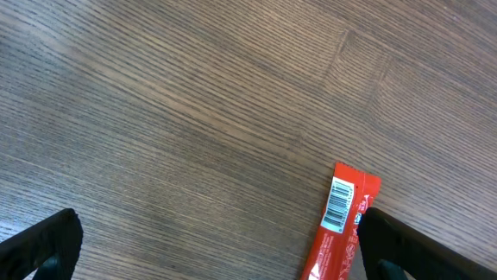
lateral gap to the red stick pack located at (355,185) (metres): 0.09 right
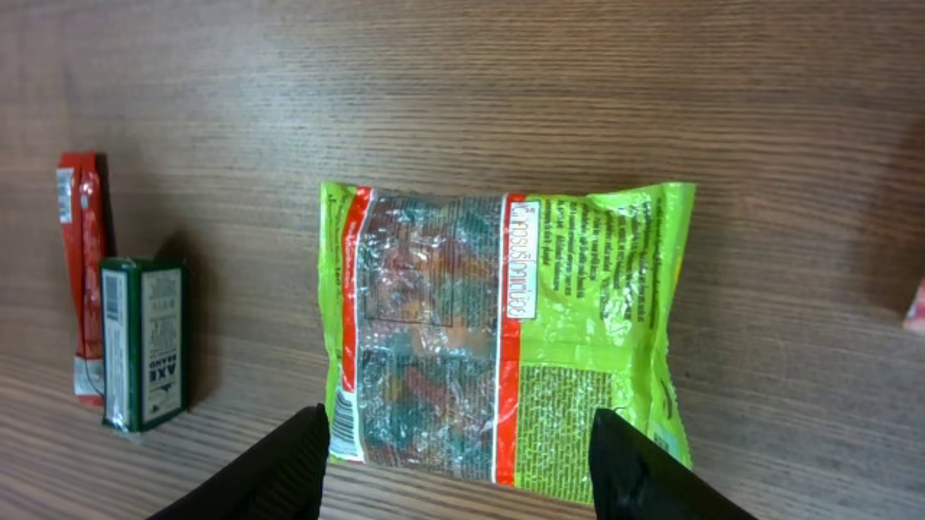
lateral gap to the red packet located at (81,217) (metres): 0.23 left
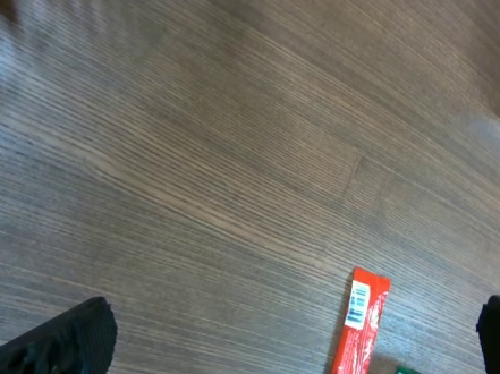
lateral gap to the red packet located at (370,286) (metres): 0.06 right
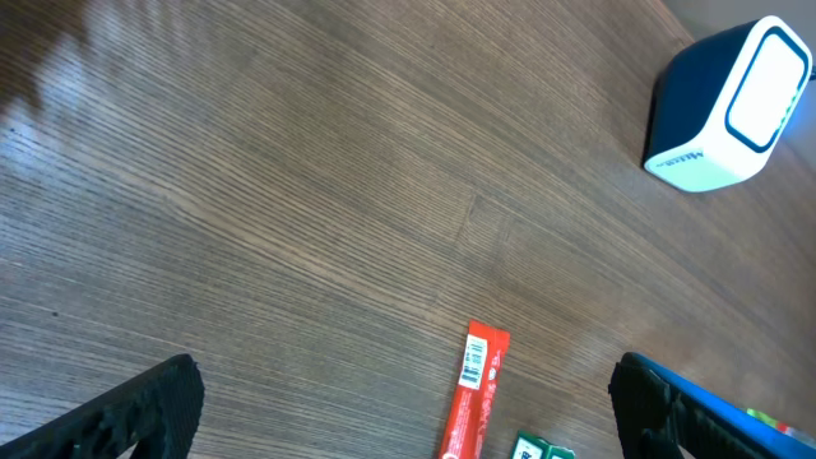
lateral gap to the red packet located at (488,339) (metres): 0.06 right
